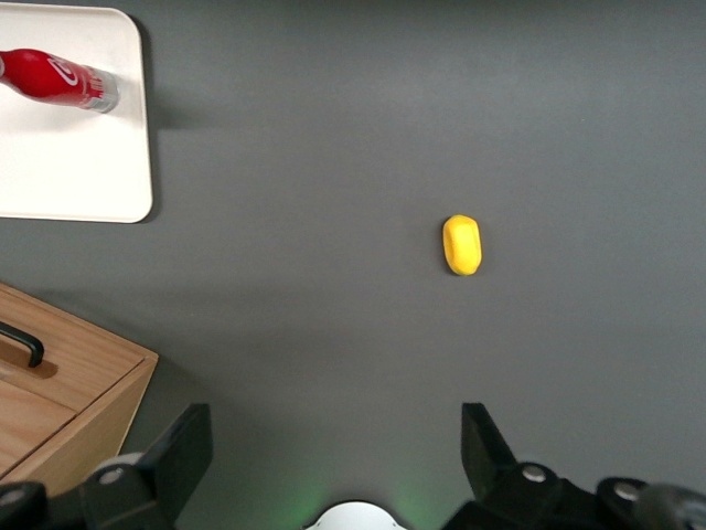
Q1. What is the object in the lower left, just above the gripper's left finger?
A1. A wooden box or drawer unit

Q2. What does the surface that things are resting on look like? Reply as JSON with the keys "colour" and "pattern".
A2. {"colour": "grey", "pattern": "plain"}

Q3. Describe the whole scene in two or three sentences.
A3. A robot gripper with two black fingers looks down on a plain grey surface with a small yellow object lying on it. In the upper left, a red bottle lies on its side on a white tray. Below that is a wooden box or drawer unit with a black handle.

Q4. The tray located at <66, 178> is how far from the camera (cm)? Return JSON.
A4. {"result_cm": 57.8}

